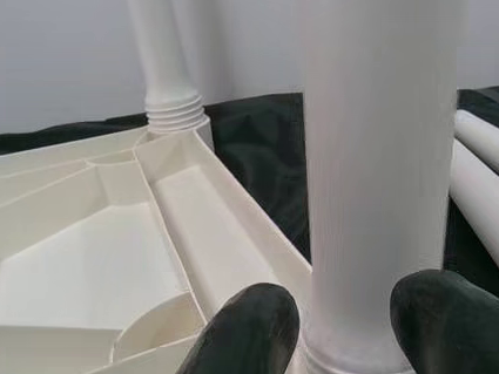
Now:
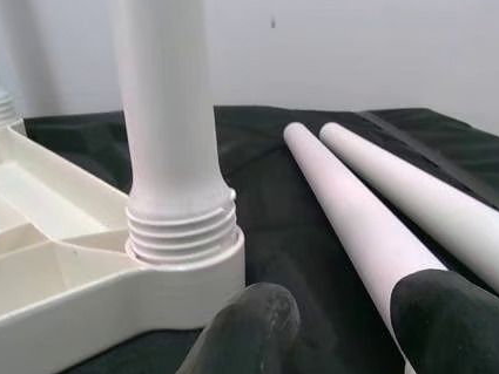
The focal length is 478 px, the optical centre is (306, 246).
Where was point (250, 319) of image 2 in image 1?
on the gripper
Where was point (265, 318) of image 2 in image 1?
on the gripper
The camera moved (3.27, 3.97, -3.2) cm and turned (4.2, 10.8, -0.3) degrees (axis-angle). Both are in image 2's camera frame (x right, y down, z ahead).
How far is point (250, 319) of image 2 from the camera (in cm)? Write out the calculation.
In image 1: it moves with the camera, so can't triangulate
Depth by eye: about 7.8 cm
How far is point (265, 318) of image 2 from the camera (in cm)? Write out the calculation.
In image 1: it moves with the camera, so can't triangulate
Depth by eye: about 7.9 cm
